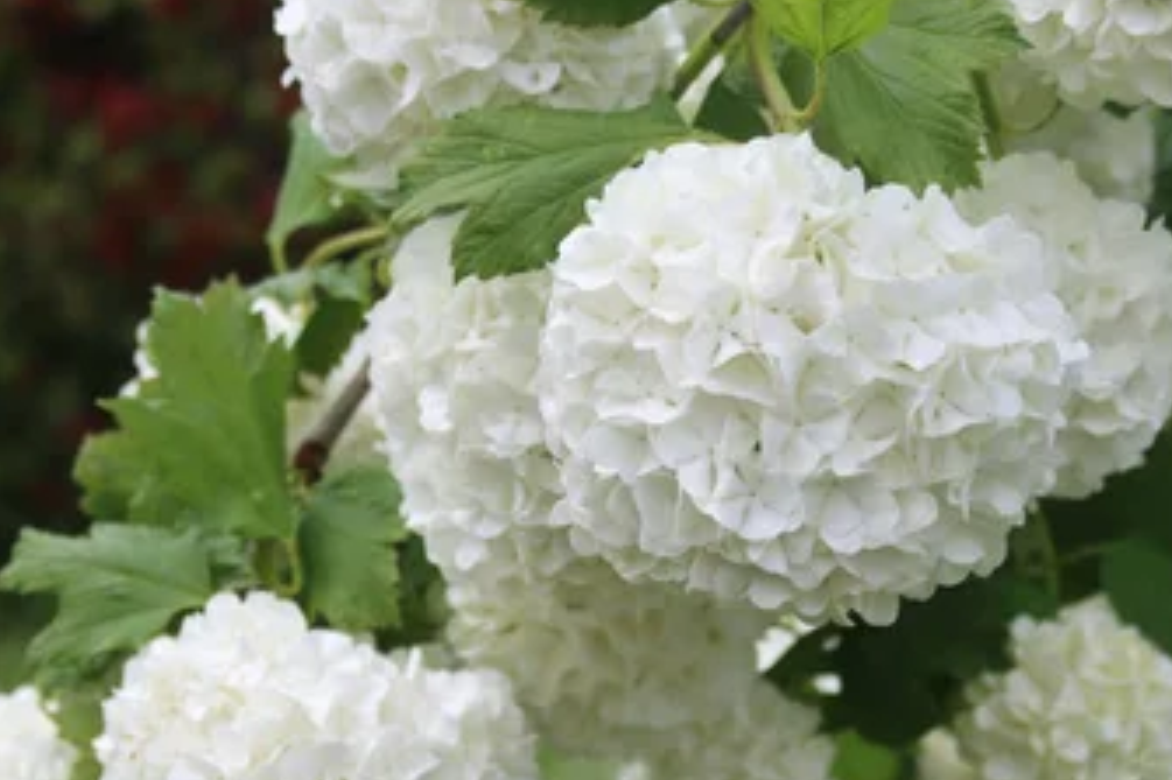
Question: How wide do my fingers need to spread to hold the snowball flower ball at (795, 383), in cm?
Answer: About 8.0 cm

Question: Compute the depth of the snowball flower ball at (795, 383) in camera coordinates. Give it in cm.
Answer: About 56.4 cm

